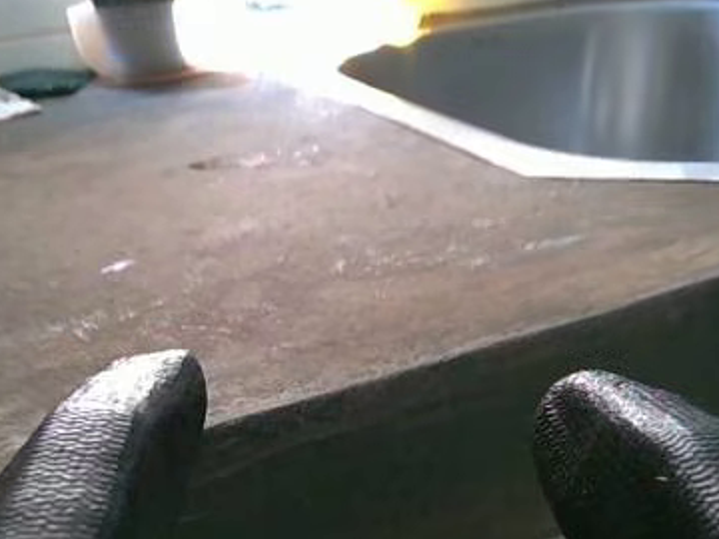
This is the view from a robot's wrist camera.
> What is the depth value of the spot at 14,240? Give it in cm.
Around 32.5 cm.
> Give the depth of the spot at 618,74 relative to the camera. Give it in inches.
Around 32.4 in.
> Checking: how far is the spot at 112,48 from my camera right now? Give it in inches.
Around 23.8 in.
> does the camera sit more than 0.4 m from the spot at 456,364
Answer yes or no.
No.
